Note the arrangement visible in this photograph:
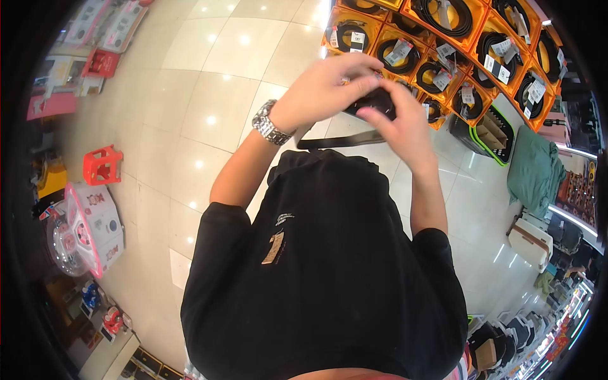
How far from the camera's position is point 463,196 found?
150.0cm

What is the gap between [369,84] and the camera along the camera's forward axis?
19.2 centimetres

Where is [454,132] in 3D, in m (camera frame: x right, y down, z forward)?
(1.184, -0.541, 1.226)

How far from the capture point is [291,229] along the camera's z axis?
26.2 centimetres

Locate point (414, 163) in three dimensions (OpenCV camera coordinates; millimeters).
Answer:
(145, -49, 244)

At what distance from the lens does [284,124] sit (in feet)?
0.69

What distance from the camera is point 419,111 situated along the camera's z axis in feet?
0.64

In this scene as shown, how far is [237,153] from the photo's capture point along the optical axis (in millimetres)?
260

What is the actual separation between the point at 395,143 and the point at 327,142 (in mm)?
400

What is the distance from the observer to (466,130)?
108.7 cm

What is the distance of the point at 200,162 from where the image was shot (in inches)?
60.56

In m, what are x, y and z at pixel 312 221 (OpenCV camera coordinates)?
(0.001, 0.033, 0.270)

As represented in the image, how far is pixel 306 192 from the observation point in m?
0.33
